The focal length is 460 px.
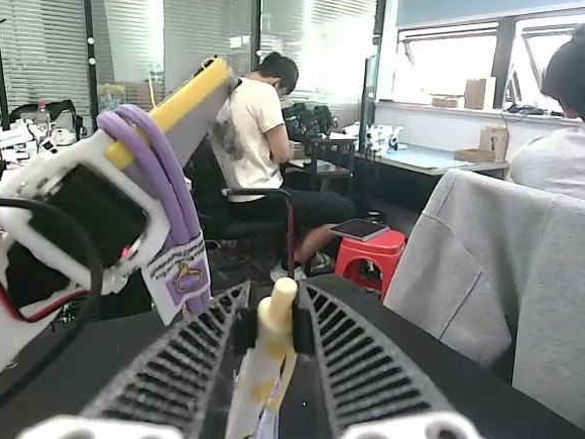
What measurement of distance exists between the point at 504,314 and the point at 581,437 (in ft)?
0.694

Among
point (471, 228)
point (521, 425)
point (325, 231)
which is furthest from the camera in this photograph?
point (325, 231)

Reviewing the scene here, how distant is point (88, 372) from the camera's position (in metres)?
0.555

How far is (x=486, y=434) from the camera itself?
488mm

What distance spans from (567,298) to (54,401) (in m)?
0.626

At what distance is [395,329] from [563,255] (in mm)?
241

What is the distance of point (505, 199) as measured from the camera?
64.4cm

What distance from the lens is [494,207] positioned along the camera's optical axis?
658 millimetres

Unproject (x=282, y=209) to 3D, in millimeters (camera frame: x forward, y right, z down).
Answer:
(1846, -39, -41)

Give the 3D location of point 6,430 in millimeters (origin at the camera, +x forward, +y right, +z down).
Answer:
(468, -289, 213)

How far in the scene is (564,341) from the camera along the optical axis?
0.592 metres

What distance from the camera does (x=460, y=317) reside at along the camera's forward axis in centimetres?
70.3

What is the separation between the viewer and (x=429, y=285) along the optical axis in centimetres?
73.8

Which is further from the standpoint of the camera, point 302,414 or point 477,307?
point 477,307

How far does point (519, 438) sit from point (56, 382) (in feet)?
1.691

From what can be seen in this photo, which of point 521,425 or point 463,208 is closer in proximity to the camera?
point 521,425

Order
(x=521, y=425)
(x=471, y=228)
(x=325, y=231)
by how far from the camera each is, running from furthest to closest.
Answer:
1. (x=325, y=231)
2. (x=471, y=228)
3. (x=521, y=425)

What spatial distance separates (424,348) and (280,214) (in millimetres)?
1264

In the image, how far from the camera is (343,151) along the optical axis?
222.1cm

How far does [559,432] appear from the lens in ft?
1.611

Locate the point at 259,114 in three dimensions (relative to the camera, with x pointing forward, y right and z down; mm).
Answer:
(1708, -123, -393)

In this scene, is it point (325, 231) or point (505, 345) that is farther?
point (325, 231)

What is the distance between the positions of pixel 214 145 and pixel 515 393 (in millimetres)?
1464
